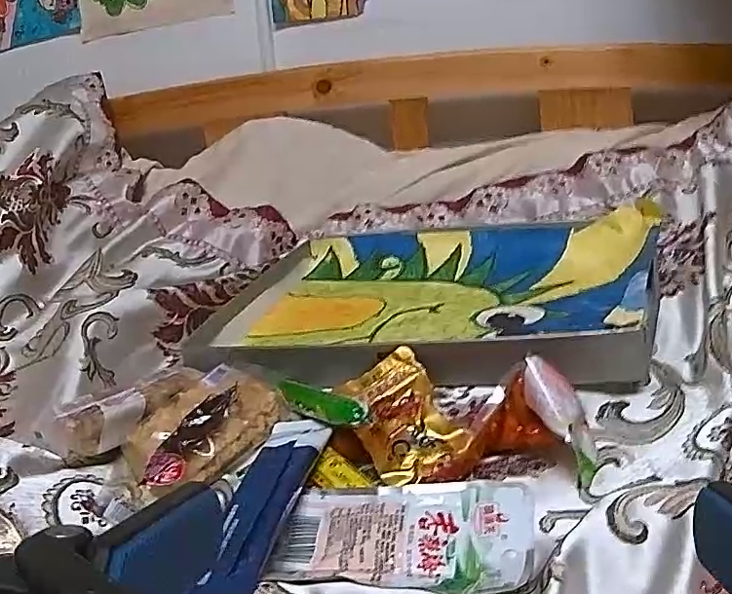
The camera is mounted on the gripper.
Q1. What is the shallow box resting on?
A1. A patterned bedspread.

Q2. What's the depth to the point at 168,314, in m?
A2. 0.642 m

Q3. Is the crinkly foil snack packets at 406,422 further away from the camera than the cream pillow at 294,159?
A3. no

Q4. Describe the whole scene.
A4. A bed with a wooden rail is covered by a shiny white spread with dark red and grey swirling patterns. A shallow box with a green, yellow and blue picture inside sits on it, with various wrapped packets in front. Colourful pictures hang on the pale wall behind, and dark gripper parts show at the bottom edges.

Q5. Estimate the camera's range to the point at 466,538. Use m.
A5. 0.354 m

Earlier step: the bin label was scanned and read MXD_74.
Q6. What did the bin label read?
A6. The bin label read MXD_74.

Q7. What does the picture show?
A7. Several packaged snacks lie on a patterned bedspread in front of a shallow box with a colourful cartoon-like picture in it.

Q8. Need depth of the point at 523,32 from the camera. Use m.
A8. 0.903 m

